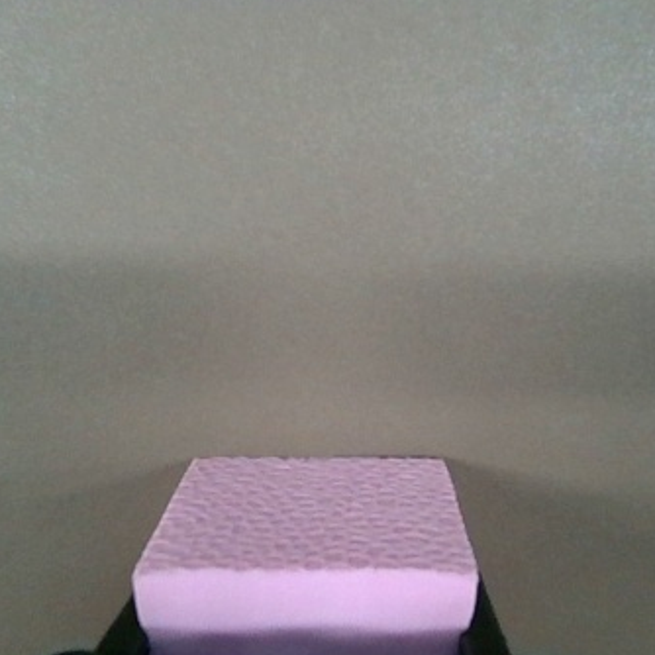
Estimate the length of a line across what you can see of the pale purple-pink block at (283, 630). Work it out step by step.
True span ≈ 5.0 cm
Edge pixels: (148, 630), (461, 630)
Span in pixels = 461 - 148 = 313 px
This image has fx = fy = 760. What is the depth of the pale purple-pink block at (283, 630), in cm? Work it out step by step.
Depth = focal length · true span / span in pixels = 760 · 5.0 / 313 = 12.1 cm
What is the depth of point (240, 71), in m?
0.162
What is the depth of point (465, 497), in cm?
18.2
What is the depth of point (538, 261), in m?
0.173
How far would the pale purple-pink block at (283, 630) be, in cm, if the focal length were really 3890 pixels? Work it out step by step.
Depth = focal length · true span / span in pixels = 3890 · 5.0 / 313 = 62.1 cm
